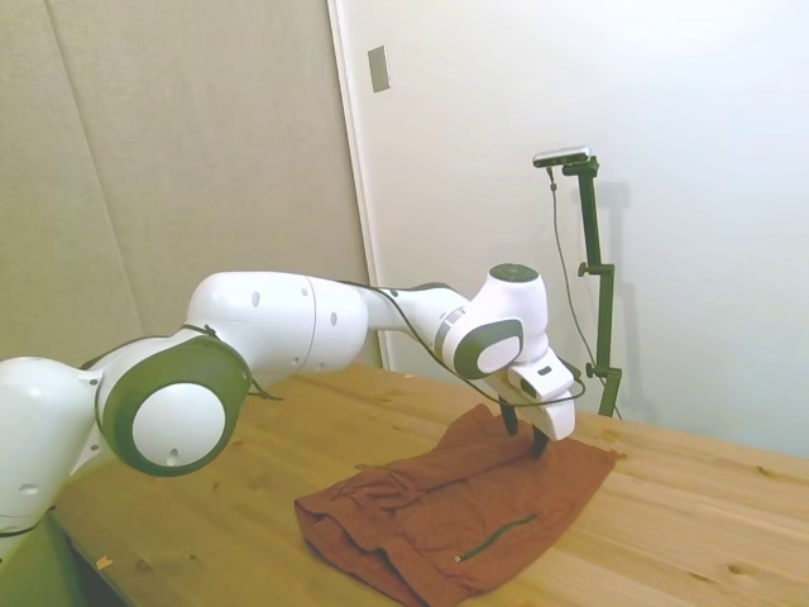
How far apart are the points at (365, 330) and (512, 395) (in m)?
0.36
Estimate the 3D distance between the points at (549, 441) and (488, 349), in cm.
26.4
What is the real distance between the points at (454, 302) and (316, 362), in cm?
25.4
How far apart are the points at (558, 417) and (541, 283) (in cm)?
19.5
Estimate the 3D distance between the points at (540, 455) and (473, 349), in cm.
29.5
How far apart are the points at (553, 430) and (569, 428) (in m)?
0.03
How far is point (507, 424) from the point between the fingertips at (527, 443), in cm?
4.6
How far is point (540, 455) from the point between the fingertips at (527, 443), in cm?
4.6
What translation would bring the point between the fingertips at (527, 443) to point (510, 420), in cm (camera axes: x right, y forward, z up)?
-2.9, 0.8, 3.8
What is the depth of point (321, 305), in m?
0.51
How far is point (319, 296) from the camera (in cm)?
51.1
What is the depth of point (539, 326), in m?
0.69
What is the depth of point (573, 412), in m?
0.72
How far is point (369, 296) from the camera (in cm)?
64.6
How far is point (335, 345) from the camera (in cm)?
51.0
